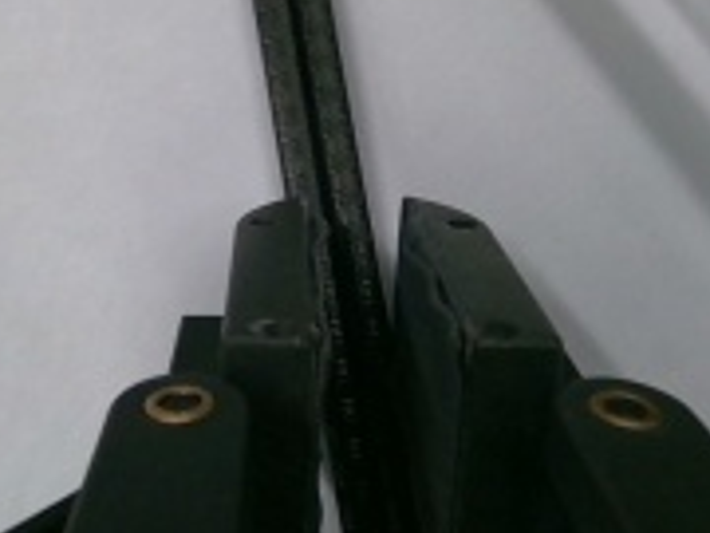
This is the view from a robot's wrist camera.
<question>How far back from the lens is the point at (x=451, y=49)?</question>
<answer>About 12.2 cm.</answer>
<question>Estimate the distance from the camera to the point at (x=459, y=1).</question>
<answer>Roughly 12.4 cm from the viewpoint.</answer>
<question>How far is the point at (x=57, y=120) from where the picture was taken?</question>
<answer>11.7 cm.</answer>
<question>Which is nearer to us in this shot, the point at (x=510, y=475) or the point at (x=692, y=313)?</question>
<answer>The point at (x=510, y=475), by the look of it.</answer>
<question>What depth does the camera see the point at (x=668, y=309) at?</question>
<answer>I'd estimate 11.5 cm.</answer>
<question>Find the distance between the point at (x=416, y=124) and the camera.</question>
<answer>11.9 cm.</answer>
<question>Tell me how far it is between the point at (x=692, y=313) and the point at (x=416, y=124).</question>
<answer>Best guess: 4.3 cm.</answer>
